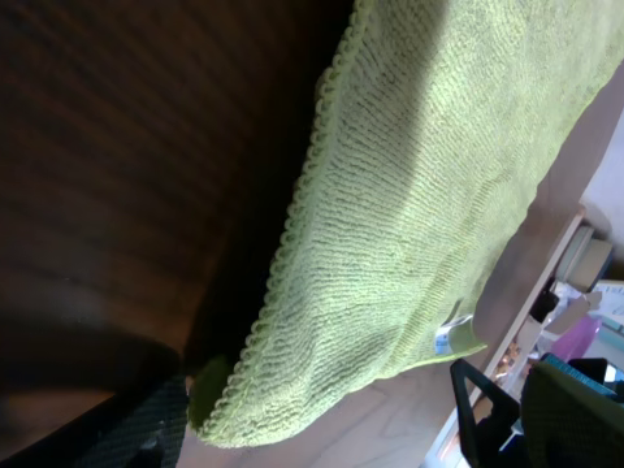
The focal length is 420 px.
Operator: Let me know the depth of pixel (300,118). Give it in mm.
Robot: 93 mm.
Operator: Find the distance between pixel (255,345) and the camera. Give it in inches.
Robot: 3.6 in.
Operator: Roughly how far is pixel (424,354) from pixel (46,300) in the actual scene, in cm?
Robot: 24.0 cm.
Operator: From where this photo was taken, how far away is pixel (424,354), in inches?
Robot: 10.6 in.
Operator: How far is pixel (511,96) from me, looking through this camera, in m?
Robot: 0.174 m.
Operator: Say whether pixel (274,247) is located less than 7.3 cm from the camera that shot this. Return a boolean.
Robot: False
